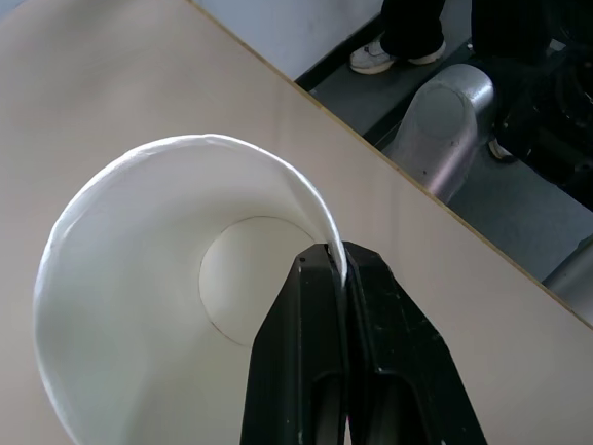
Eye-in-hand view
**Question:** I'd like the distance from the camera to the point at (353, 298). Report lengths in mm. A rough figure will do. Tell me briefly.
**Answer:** Close to 71 millimeters.

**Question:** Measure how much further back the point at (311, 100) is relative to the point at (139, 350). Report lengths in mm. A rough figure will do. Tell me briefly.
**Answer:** Roughly 223 millimeters farther from the camera.

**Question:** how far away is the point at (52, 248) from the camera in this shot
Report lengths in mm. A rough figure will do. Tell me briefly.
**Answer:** About 84 millimeters.

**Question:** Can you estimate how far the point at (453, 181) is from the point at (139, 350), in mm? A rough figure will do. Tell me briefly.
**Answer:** roughly 426 millimeters

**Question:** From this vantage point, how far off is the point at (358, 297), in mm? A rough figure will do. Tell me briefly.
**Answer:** It's 70 millimeters away.

